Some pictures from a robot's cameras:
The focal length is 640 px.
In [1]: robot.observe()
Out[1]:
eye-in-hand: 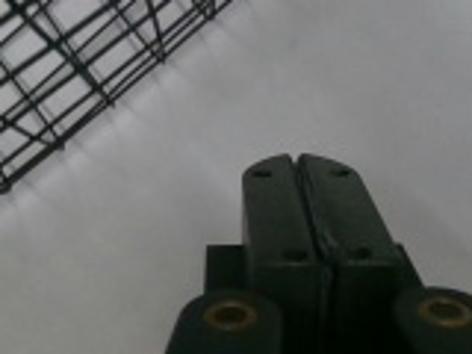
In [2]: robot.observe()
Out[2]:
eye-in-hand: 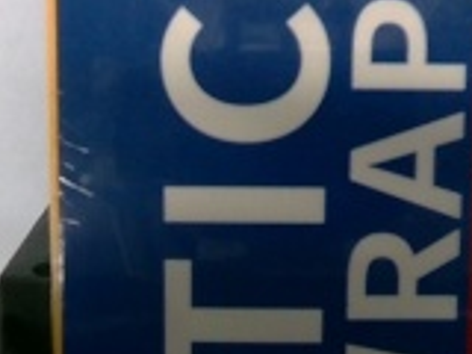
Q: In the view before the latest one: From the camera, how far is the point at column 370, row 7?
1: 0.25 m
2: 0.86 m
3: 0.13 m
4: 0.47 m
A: 3
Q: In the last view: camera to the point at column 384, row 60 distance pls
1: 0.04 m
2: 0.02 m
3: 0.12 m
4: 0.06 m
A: 4
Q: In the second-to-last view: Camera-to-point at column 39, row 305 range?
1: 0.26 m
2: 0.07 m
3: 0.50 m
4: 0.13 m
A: 4
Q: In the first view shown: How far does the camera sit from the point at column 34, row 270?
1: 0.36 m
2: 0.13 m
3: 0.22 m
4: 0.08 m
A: 2
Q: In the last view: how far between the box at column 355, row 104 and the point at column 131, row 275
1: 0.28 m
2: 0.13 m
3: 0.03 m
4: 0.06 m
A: 3
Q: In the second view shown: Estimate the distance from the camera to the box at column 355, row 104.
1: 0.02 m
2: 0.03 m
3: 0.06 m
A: 3
